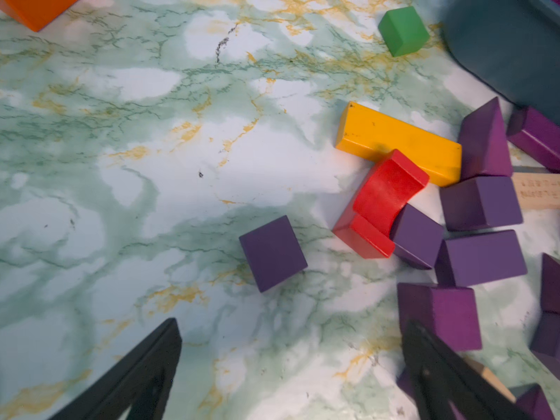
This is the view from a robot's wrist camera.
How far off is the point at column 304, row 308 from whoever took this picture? About 5.7in.
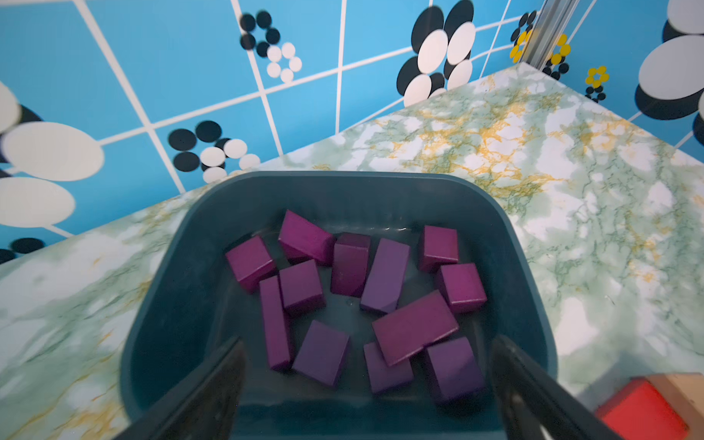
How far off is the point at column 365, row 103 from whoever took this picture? About 14.1in.
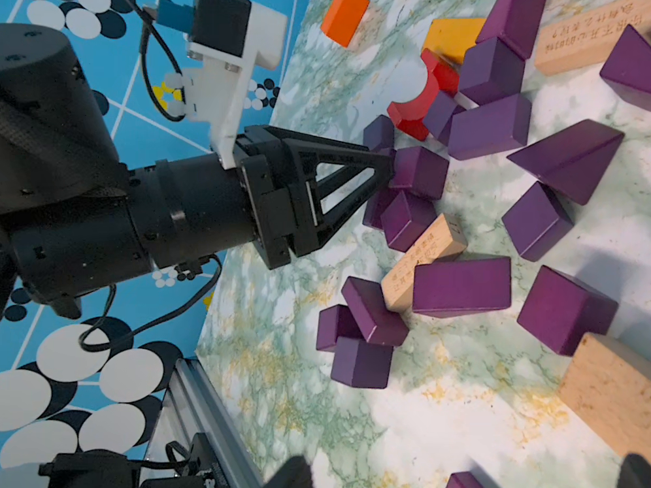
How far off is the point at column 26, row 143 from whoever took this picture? About 9.0in.
